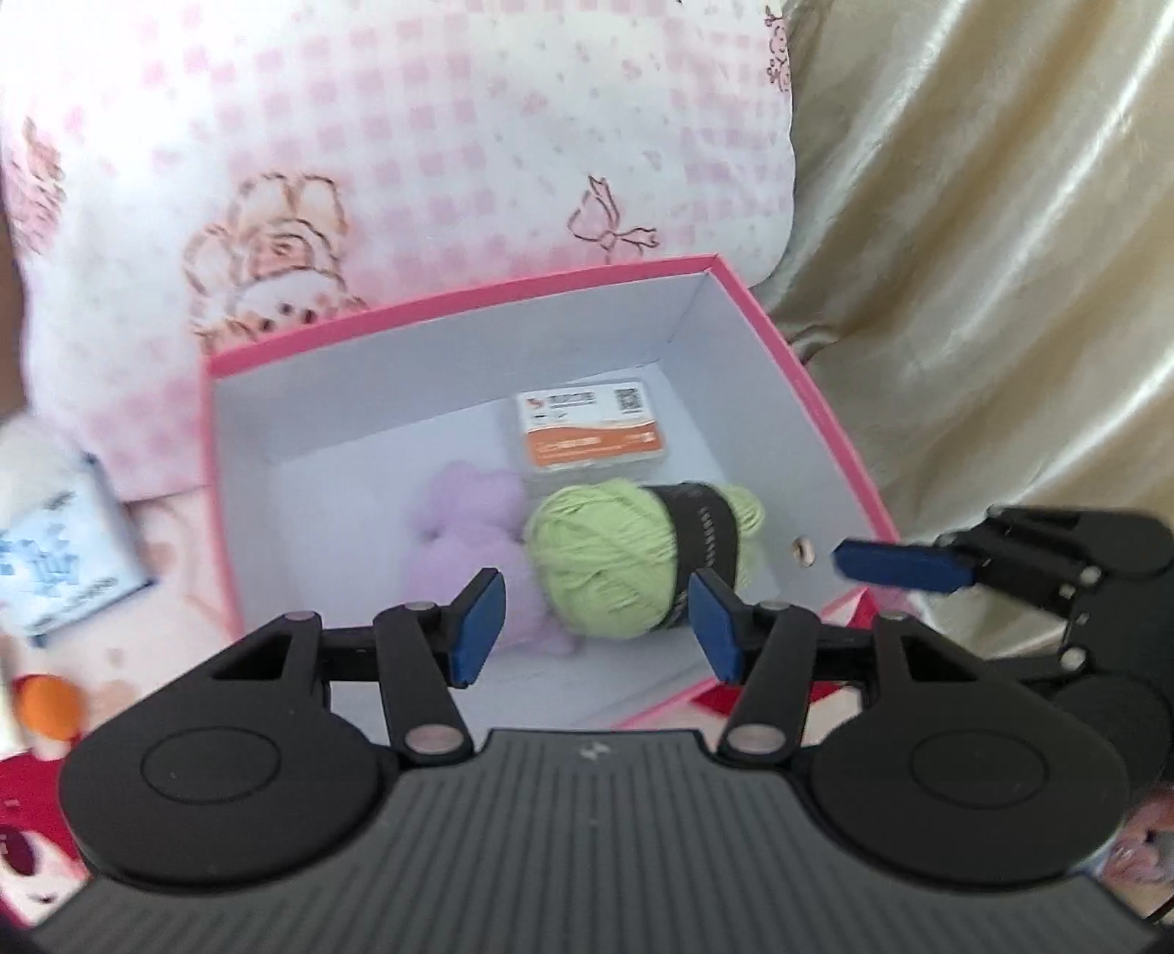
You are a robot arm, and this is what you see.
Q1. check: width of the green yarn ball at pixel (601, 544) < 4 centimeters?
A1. nope

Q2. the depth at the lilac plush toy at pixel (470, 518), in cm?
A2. 27.0 centimeters

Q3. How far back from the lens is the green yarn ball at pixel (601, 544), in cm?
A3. 24.0 centimeters

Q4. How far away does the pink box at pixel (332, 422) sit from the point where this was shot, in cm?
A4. 28.5 centimeters

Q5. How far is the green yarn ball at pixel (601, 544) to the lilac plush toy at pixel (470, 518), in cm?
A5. 7.2 centimeters

